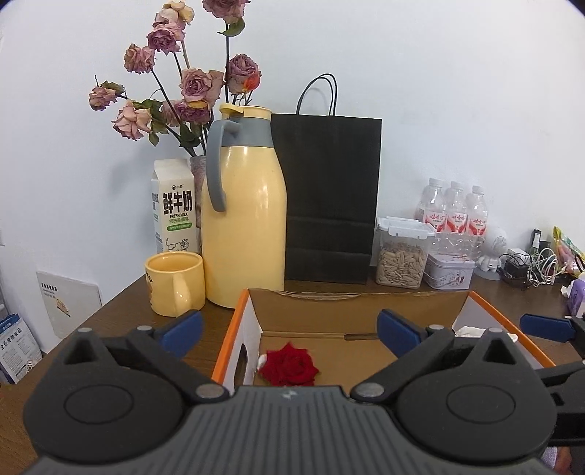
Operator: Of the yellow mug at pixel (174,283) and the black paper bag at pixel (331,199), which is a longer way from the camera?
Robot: The black paper bag
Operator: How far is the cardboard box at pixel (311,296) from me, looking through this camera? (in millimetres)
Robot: Approx. 341 mm
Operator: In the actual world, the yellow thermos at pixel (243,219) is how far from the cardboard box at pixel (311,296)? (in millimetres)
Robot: Approx. 144 mm
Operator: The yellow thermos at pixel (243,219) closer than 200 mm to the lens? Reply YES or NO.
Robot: NO
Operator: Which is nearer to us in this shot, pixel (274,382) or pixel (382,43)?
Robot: Pixel (274,382)
